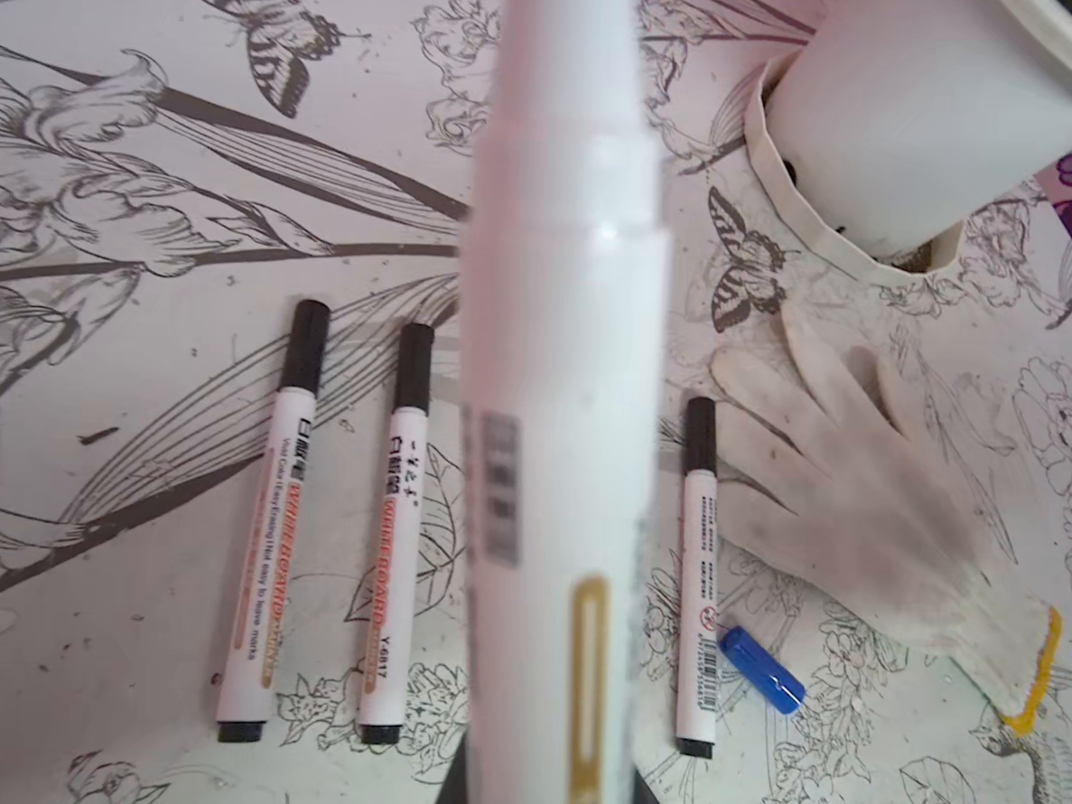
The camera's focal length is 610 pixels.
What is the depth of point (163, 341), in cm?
21.3
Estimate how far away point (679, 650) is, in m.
0.237
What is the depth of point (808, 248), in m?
0.361
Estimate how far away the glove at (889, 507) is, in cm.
31.1
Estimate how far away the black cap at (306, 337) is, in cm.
21.7
